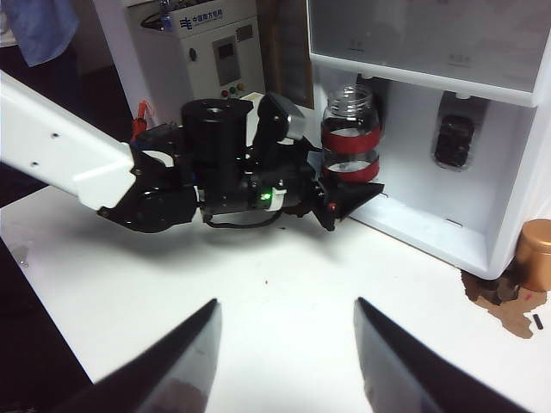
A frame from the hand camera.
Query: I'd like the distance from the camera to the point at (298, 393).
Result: 0.359 meters.
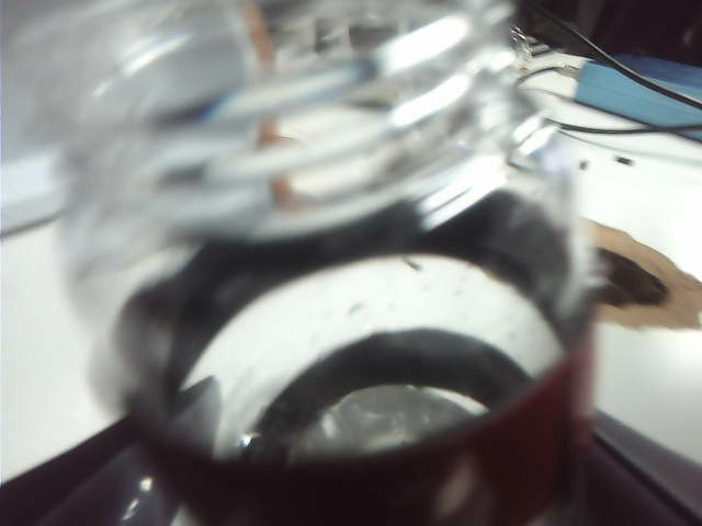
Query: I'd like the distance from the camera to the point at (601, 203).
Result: 0.316 meters.
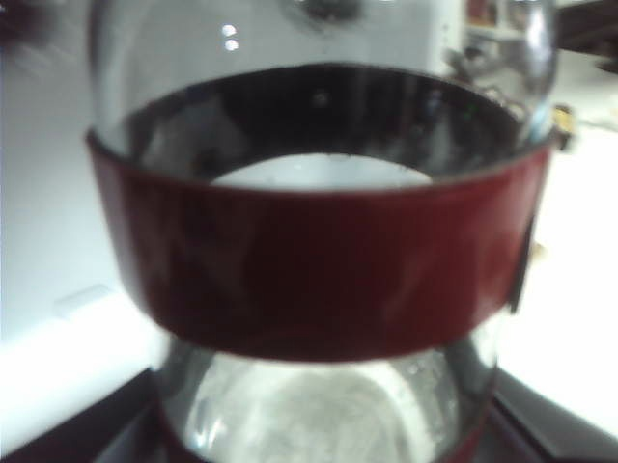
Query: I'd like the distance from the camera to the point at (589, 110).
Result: 0.452 meters.
